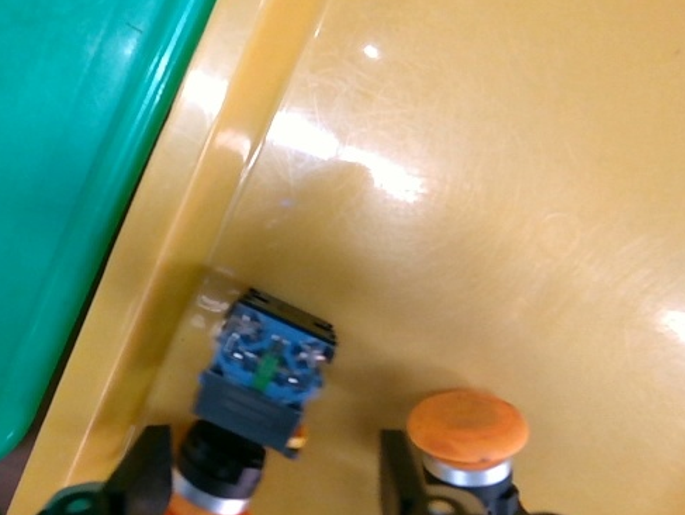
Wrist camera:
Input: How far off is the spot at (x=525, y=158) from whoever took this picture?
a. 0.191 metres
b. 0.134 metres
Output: a.
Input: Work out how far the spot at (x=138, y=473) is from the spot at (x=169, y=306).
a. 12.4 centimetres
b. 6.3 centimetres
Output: b.
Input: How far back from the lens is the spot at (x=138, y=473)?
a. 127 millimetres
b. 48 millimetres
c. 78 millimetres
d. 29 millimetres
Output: a.
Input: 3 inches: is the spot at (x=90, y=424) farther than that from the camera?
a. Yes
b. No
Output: a.
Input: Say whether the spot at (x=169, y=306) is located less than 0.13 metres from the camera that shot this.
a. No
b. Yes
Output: a.
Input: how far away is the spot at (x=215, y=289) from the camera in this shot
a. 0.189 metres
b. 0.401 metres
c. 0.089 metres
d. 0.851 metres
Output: a.
